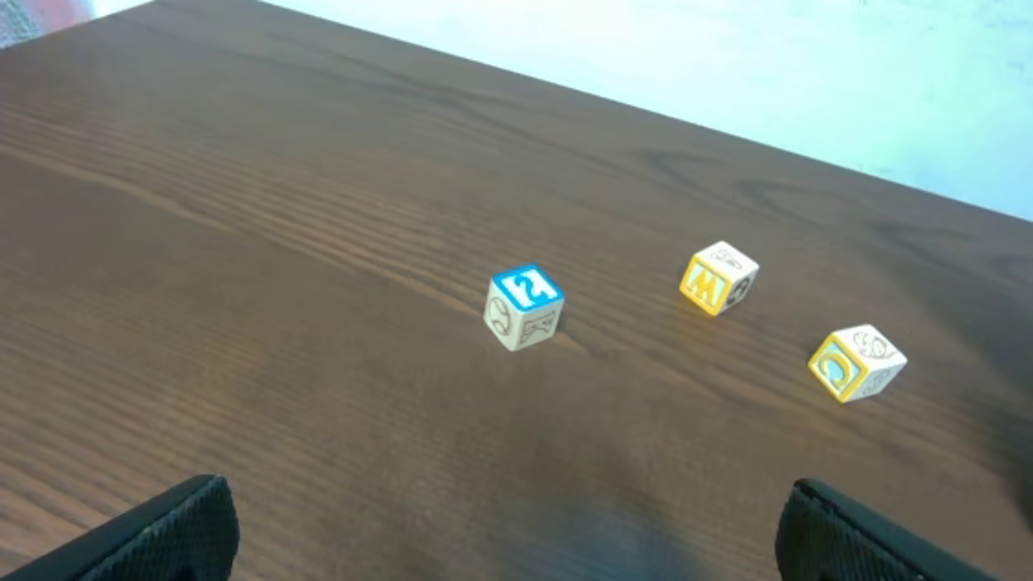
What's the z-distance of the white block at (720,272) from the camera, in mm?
Approximately 352 millimetres.
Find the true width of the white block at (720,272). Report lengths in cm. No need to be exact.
Approximately 4 centimetres.
